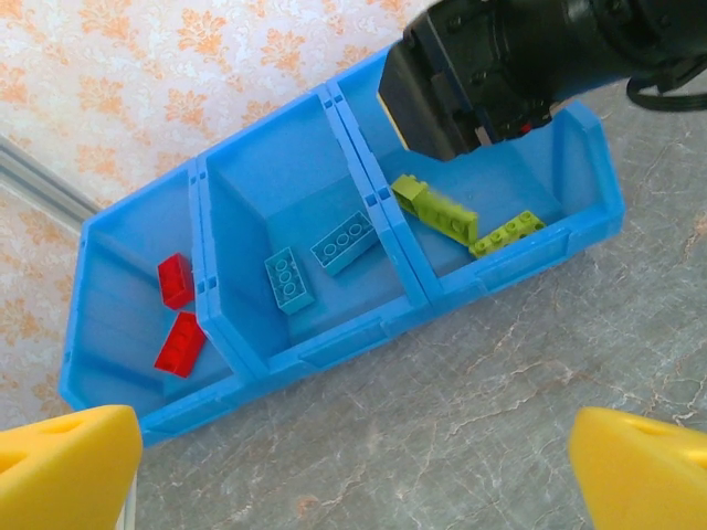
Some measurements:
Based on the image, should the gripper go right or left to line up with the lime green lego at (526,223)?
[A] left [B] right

B

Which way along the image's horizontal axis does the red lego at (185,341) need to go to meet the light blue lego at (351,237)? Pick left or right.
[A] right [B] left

A

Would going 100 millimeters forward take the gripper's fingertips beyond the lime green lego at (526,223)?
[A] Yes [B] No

B

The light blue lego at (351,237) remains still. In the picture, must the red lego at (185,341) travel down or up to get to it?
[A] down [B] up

B

